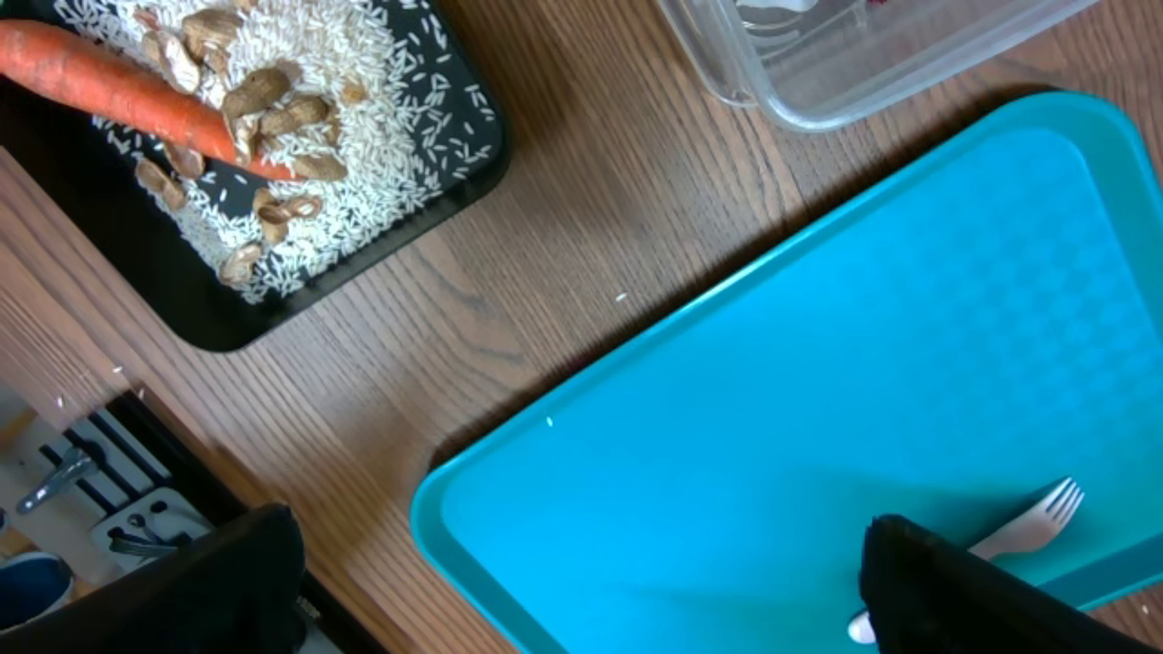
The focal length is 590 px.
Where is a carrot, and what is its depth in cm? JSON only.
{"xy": [66, 69], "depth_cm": 24.6}
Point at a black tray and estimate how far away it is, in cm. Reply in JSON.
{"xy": [49, 137], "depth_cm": 27.3}
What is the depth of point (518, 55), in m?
0.27
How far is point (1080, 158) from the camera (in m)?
0.27
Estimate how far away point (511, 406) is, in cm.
33.0
